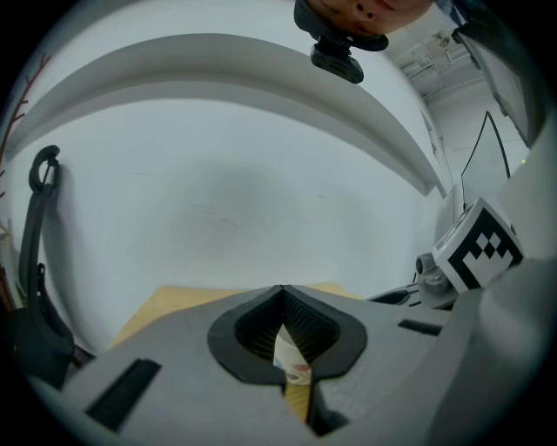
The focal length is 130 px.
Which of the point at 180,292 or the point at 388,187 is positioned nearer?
the point at 180,292

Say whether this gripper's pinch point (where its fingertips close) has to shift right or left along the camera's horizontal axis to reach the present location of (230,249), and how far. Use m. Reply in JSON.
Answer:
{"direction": "left", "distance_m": 0.148}

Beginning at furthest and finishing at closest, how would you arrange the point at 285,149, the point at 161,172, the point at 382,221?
the point at 382,221 > the point at 285,149 > the point at 161,172

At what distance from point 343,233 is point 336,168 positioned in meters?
0.255

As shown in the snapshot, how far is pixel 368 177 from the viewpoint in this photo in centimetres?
53.3

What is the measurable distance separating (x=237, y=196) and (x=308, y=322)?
0.349 m

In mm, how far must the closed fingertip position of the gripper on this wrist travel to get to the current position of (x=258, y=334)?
51

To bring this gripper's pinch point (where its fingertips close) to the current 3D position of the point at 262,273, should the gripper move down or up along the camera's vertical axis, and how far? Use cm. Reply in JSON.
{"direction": "down", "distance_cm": 11.2}

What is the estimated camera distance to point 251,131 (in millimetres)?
361

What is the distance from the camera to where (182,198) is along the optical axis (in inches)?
12.28

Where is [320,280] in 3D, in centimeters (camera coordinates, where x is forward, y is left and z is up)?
(46.7, -16.0, -22.9)

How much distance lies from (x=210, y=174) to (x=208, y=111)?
0.220 metres

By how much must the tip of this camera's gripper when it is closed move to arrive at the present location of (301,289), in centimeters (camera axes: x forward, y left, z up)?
(-1.2, -1.0, -0.2)

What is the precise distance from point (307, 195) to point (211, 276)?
0.395 meters

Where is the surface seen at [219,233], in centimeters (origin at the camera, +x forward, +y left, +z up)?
(35.0, 16.6, -3.3)

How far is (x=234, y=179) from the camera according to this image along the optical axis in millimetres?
355

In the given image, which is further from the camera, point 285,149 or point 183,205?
point 285,149

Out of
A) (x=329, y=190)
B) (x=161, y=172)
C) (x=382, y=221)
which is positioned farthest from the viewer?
(x=382, y=221)

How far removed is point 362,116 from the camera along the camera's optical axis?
1.470 ft

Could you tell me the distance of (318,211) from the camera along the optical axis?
44.7 centimetres

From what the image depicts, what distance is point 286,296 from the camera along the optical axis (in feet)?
0.309

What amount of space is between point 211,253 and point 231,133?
362 mm

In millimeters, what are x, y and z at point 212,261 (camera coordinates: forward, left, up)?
(345, 190, -116)

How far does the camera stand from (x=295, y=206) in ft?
1.373

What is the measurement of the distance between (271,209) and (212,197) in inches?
6.76

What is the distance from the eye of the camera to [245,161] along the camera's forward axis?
362 millimetres

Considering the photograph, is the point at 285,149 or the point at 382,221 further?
the point at 382,221
